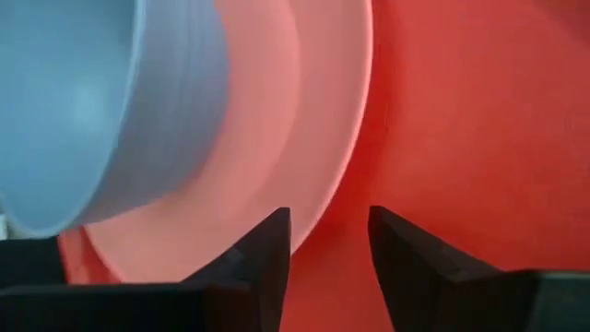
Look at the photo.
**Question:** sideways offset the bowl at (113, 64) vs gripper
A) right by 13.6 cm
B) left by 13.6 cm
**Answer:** B)

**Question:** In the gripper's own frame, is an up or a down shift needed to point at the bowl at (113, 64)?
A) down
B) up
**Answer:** B)

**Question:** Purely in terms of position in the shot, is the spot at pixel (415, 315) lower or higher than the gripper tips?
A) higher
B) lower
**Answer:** B)

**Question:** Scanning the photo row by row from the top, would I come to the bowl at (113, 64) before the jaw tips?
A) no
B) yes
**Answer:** B)

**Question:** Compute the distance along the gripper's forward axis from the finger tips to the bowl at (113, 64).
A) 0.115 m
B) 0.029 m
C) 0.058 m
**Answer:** A)

